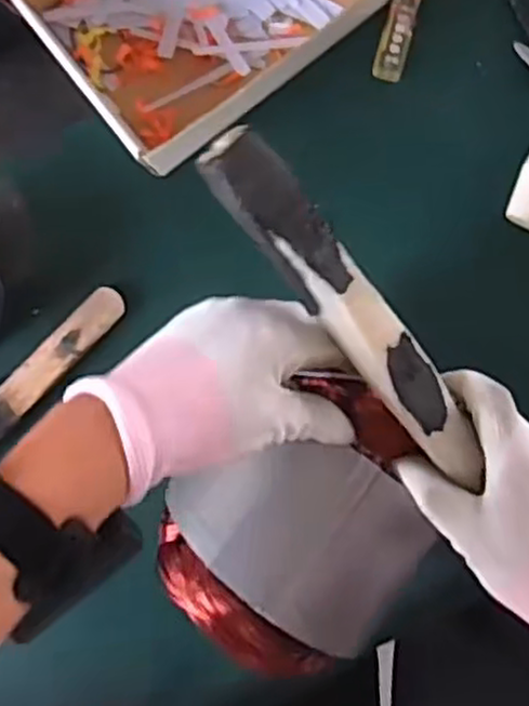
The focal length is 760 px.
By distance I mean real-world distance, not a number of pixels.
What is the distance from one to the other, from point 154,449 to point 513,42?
42.7cm

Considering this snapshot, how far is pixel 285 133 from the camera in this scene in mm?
576

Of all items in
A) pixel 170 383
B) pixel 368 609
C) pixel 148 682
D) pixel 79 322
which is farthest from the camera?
pixel 148 682

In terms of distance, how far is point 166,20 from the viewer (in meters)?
0.563

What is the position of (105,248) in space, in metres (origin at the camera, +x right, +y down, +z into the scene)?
(-0.122, -0.084, 0.595)

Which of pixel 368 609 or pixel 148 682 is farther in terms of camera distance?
pixel 148 682

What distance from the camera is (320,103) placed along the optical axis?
1.882 ft

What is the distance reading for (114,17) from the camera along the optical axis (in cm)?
56.7

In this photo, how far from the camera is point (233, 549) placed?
45.9 centimetres

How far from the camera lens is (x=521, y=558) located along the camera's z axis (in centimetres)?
40.7

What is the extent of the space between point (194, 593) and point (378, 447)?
0.134 metres

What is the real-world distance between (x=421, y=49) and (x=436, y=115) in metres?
0.055

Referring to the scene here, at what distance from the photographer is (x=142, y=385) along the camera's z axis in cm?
37.8

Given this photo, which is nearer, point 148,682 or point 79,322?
point 79,322

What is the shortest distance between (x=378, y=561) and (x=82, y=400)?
224 mm

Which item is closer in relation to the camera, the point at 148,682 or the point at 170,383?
the point at 170,383

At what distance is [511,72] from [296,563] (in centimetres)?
39.7

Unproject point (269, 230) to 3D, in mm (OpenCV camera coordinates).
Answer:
(3, -61, 371)

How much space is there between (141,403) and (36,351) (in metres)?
0.239

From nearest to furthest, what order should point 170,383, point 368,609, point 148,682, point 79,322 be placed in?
point 170,383 < point 368,609 < point 79,322 < point 148,682

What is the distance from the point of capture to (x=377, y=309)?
0.398 m

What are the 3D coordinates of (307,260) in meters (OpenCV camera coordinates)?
(0.022, -0.047, 0.377)

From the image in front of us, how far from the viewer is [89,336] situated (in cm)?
58.4
